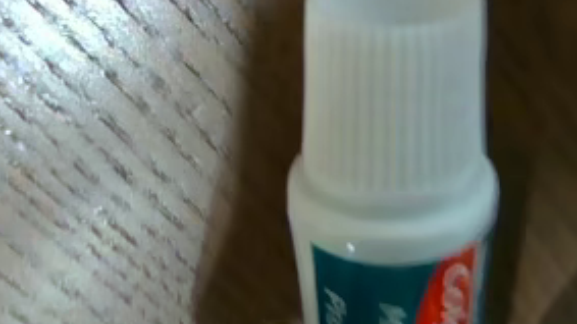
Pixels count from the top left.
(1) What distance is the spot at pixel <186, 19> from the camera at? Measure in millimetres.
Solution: The depth is 76 mm.
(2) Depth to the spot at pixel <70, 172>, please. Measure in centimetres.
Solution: Approximately 8.8 cm.
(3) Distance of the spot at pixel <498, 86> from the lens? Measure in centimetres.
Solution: Estimated at 7.6 cm.
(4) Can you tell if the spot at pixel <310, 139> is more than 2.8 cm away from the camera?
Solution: Yes.
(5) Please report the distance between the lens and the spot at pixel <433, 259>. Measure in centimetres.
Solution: Close to 6.1 cm.
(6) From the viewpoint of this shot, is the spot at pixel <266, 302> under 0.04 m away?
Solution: No.
